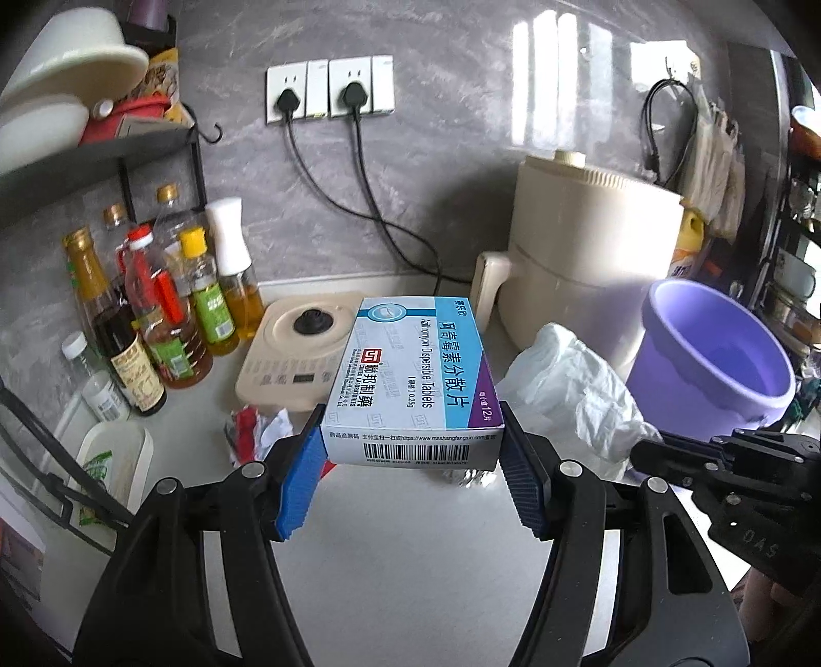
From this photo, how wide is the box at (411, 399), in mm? approximately 62 mm
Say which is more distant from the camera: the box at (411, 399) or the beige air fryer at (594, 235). the beige air fryer
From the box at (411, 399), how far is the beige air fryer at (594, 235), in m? approximately 0.268 m
